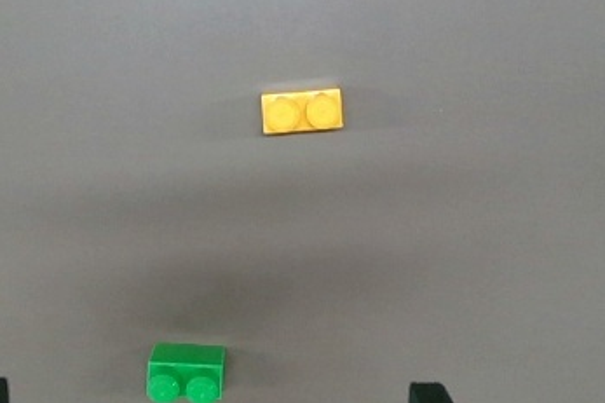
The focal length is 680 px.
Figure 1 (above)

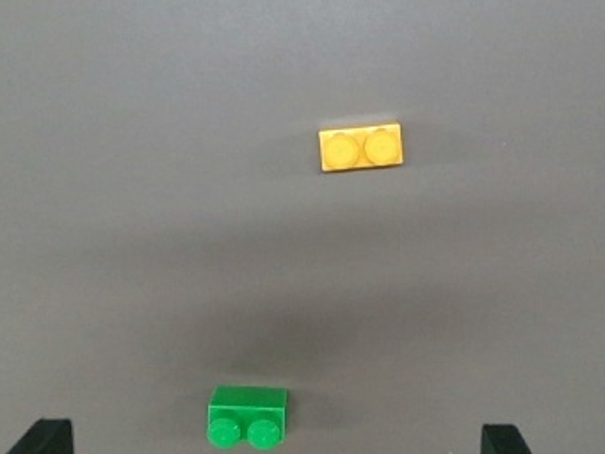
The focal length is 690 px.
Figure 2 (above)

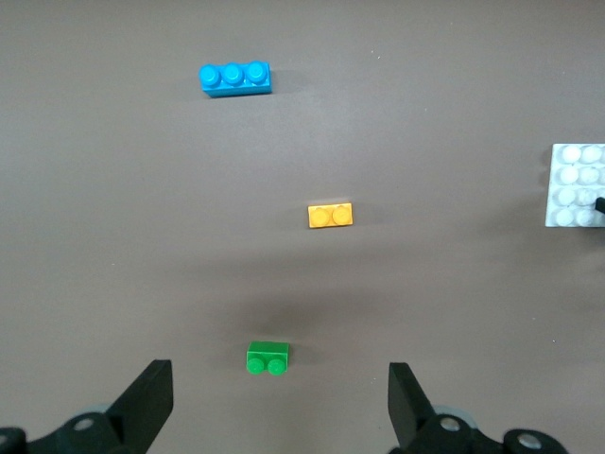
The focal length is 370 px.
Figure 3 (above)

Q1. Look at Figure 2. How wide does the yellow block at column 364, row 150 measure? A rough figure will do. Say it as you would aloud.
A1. three centimetres

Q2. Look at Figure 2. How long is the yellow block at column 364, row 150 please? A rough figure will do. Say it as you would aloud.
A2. six centimetres

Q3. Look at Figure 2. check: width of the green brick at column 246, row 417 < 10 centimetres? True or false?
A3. true

